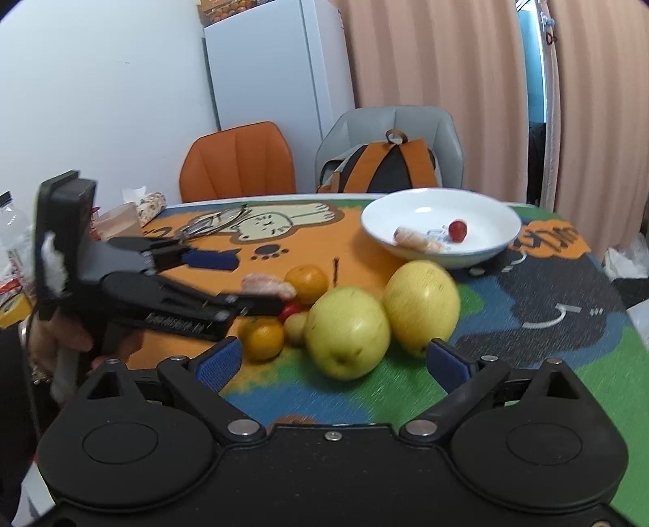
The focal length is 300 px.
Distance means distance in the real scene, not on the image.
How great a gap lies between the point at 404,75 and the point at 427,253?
54.89 inches

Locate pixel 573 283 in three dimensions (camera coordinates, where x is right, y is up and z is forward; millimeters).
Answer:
(270, -18, 260)

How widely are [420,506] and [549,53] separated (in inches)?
67.73

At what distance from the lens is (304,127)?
111.6cm

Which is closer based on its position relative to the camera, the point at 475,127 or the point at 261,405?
the point at 261,405

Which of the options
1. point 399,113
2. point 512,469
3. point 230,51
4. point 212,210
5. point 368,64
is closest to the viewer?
point 512,469

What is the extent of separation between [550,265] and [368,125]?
0.768 m

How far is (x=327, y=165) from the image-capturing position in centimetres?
89.5

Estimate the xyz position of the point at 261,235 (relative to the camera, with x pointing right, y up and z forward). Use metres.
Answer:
(-0.113, 0.051, 0.466)

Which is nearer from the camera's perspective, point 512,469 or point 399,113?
point 512,469

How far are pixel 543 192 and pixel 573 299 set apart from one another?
1483mm

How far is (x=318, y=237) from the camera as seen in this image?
43.2cm

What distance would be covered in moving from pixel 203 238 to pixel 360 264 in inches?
11.72

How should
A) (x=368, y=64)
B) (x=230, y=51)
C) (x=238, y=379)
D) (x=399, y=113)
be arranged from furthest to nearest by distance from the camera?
(x=368, y=64), (x=230, y=51), (x=399, y=113), (x=238, y=379)

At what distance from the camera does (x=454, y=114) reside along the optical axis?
50.76 inches

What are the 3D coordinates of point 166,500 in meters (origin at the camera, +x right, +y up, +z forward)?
(-0.027, -0.038, 0.033)

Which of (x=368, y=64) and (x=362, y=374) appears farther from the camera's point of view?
(x=368, y=64)

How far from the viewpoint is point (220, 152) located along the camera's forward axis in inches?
44.20

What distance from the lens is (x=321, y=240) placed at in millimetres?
424

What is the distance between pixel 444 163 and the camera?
76.1 cm

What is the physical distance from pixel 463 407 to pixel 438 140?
0.861 m

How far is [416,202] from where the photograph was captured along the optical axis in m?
0.432

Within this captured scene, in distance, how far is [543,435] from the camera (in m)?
0.044
